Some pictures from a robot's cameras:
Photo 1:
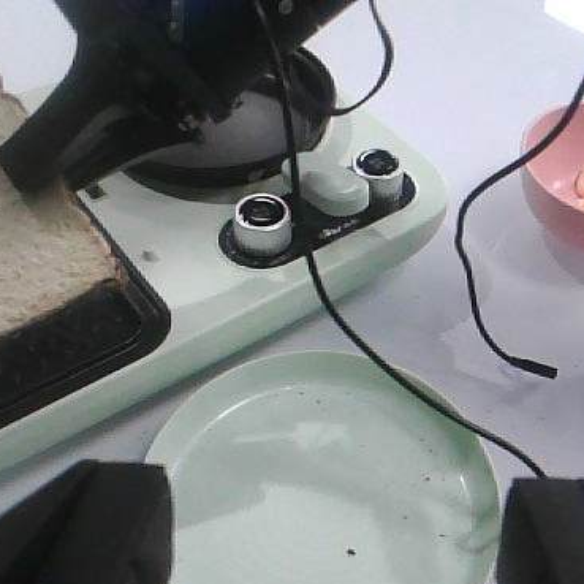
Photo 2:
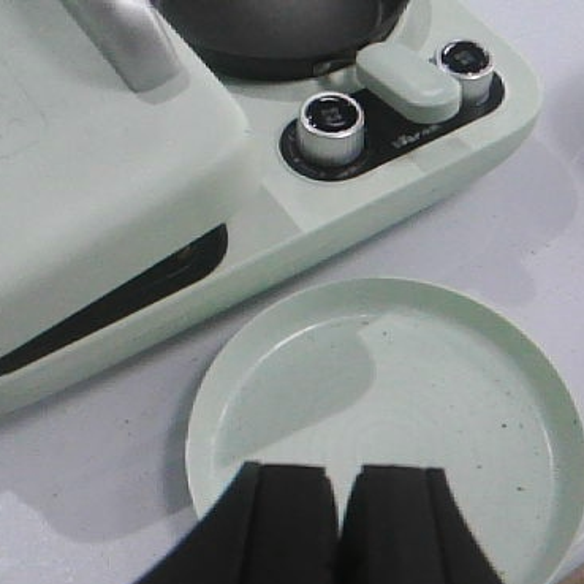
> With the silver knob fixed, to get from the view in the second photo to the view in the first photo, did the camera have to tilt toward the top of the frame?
yes
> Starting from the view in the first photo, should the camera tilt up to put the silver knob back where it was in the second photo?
no
